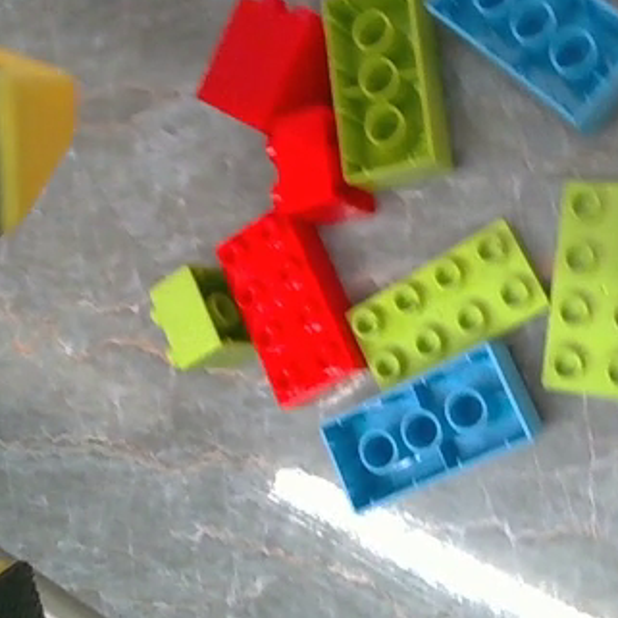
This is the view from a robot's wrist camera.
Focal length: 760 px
> Direction in the image for moving the lime brick seen at (378, 22) to the lime-green studded plastic brick seen at (613, 224)? Answer up or down.
down
> left or right: which way does the lime brick seen at (378, 22) go to reach the light blue brick seen at (578, 52)?
right
> On the image's horizontal axis, does the lime-green studded plastic brick seen at (613, 224) fall left or right of the lime brick seen at (378, 22)?
right
> If the robot picked up the light blue brick seen at (578, 52) and carried it over to the lime-green studded plastic brick seen at (613, 224), would it move up or down in the image?
down
